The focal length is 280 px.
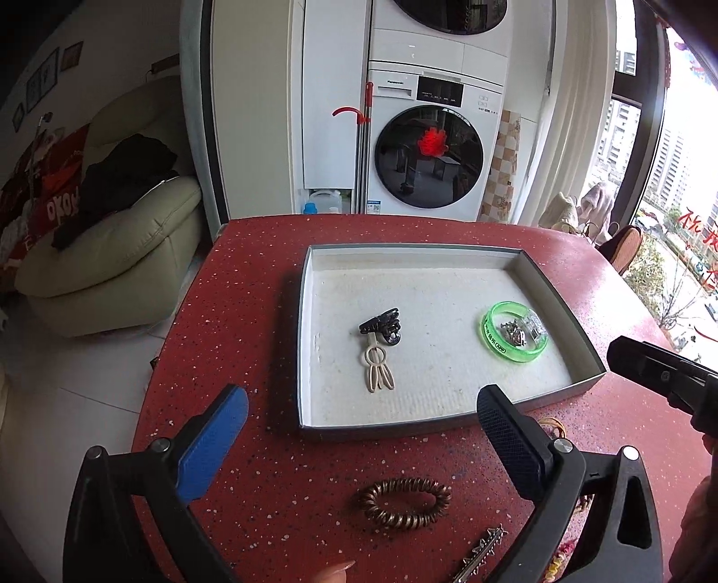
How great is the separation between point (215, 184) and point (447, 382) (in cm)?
100.1

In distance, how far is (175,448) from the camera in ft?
0.198

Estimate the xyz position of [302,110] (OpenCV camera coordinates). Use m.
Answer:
(-0.246, -0.811, 0.919)

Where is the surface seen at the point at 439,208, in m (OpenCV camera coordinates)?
(0.376, -0.473, 1.243)

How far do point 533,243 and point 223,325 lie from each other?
507 mm

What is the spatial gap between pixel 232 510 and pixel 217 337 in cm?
17.1

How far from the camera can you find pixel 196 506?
0.139 metres

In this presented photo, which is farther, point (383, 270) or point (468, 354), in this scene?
point (383, 270)

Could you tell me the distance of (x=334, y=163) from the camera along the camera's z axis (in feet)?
3.641

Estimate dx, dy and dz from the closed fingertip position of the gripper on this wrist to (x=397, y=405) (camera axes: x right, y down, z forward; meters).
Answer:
(0.028, 0.045, 0.081)

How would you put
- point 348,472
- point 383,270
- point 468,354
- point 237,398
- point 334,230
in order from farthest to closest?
point 334,230 > point 383,270 > point 468,354 > point 348,472 > point 237,398

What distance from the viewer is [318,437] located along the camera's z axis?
0.178 meters

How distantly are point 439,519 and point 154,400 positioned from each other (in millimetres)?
262

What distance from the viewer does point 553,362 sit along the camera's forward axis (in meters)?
0.241

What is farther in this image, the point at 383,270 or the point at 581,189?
the point at 581,189

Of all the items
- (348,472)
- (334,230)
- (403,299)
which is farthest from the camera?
(334,230)

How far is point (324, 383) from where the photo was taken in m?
0.224

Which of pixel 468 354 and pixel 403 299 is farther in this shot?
pixel 403 299

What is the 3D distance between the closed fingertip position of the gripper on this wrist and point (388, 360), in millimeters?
115

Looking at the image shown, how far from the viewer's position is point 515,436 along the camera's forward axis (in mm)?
73

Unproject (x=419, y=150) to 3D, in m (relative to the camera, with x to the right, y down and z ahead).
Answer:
(0.246, -0.671, 1.040)

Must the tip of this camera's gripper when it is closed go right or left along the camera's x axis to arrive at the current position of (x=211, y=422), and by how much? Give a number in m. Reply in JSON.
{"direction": "left", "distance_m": 0.050}

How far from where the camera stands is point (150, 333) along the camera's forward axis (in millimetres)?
887

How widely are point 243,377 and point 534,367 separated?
28.2cm

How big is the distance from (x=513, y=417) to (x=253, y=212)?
40.93 inches

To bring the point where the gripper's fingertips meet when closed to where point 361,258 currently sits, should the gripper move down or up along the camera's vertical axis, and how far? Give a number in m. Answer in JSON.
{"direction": "up", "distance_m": 0.092}

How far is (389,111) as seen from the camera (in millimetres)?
913
